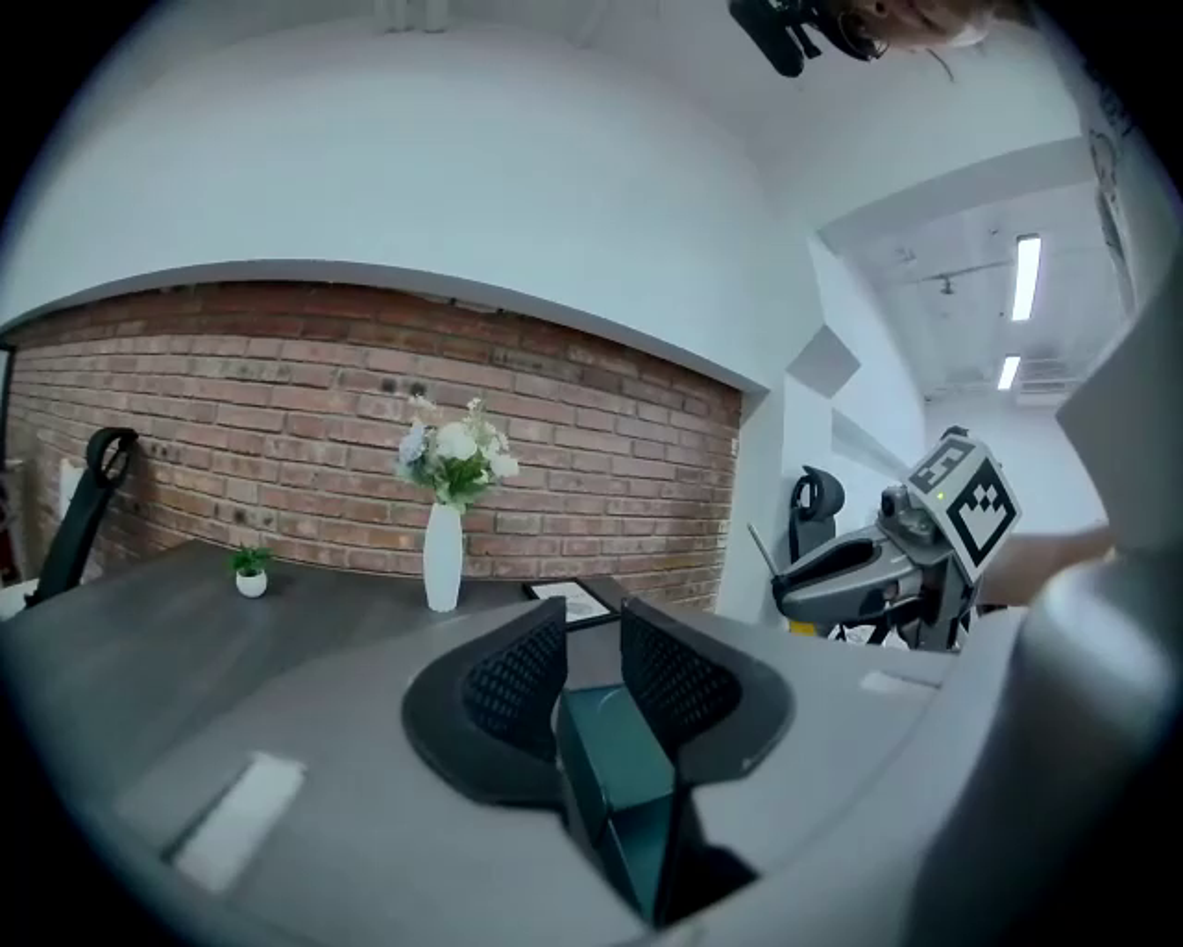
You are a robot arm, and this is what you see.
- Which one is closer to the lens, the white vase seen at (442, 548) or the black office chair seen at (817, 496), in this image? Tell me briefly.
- The white vase.
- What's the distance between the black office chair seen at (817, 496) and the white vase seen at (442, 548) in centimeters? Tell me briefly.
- Estimated: 96.1 centimetres.
